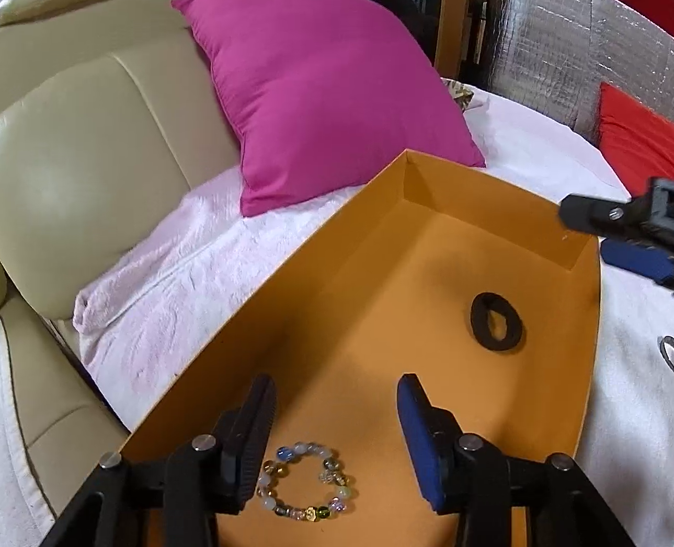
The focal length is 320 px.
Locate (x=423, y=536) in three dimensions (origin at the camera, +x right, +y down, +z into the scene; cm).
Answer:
(5.1, 14.9, 13.3)

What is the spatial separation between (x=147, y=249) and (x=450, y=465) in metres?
0.325

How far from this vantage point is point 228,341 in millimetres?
174

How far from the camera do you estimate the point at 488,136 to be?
53.5cm

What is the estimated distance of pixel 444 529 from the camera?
13.4 centimetres

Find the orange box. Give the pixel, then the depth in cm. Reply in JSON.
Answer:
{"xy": [444, 266], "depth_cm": 26.5}

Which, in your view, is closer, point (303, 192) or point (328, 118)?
point (328, 118)

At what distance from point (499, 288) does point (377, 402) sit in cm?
14.3

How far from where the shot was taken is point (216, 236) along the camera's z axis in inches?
12.14

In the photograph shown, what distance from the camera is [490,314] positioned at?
226mm

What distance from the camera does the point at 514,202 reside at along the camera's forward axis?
0.259 m

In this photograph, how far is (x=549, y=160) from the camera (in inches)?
19.54

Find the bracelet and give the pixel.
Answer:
(307, 484)

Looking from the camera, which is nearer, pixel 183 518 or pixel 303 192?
pixel 183 518

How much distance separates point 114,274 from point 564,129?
853 millimetres

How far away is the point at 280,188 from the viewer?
0.321 meters

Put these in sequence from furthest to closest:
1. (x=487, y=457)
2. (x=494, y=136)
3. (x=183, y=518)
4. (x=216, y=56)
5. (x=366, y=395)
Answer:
(x=494, y=136)
(x=216, y=56)
(x=366, y=395)
(x=487, y=457)
(x=183, y=518)

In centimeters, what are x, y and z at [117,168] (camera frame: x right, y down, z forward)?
(-23.3, -11.8, 27.2)

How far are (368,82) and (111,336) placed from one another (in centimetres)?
38.1
